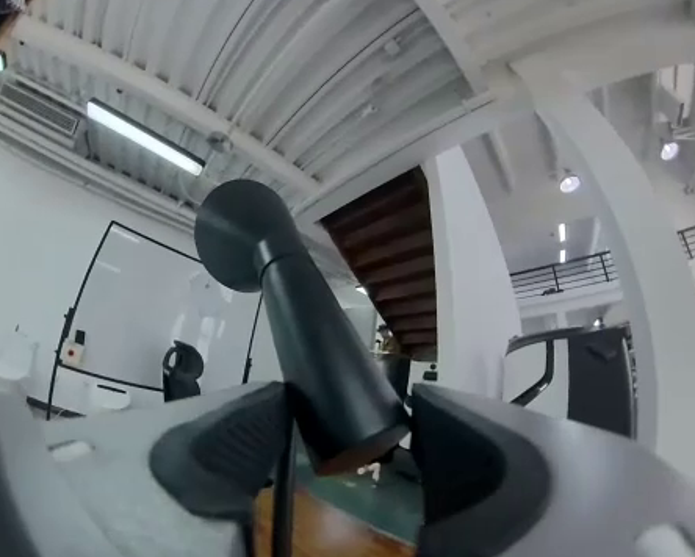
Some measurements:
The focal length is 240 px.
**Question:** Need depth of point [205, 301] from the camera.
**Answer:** Approximately 155.6 cm.

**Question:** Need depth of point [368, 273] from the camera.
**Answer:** Approximately 303.0 cm.

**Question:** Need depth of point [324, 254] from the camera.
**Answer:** Approximately 349.0 cm.

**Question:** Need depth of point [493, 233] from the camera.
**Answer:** Approximately 298.3 cm.

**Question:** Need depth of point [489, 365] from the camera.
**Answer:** Approximately 152.7 cm.

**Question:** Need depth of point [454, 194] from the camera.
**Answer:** Approximately 170.5 cm.

